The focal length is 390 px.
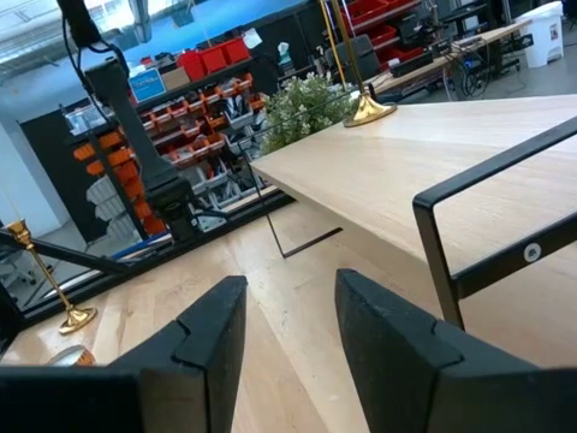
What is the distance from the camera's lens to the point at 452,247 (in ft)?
0.57

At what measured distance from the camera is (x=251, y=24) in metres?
4.47

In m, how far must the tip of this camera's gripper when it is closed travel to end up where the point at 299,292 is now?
0.37

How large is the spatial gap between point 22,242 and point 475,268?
708mm

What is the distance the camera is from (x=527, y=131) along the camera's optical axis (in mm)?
270

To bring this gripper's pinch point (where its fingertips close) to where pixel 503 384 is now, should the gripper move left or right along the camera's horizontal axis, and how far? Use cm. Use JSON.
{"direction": "right", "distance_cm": 2.4}

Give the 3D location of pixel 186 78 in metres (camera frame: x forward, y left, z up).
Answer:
(2.194, 0.591, 0.798)

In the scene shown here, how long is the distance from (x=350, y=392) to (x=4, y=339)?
26.05 inches

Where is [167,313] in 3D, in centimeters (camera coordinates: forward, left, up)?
(54.1, 17.4, -13.9)

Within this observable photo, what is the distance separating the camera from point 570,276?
347 mm

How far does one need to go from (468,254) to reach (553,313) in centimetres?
20.7

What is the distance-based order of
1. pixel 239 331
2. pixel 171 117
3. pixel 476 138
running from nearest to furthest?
pixel 239 331 < pixel 476 138 < pixel 171 117

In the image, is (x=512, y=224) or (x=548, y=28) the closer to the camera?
(x=512, y=224)

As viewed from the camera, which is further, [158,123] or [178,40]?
[178,40]

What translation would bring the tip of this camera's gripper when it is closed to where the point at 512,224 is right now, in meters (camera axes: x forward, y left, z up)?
(0.065, -0.095, 0.015)

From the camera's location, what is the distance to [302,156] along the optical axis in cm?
44.9

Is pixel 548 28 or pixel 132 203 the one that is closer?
pixel 132 203

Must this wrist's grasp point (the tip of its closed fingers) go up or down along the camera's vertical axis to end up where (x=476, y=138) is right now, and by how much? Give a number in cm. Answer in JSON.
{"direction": "up", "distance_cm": 7.5}

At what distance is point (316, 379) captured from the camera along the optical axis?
1.101 ft

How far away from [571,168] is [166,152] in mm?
2343

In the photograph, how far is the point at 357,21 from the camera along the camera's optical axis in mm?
4711

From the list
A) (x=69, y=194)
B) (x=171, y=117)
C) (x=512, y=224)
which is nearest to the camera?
(x=512, y=224)

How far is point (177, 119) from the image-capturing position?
7.408ft

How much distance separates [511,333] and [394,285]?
0.12 m

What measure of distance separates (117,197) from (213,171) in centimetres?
84.6

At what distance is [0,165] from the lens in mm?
4298

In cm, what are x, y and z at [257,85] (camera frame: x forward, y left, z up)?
(234.4, 19.1, 79.3)
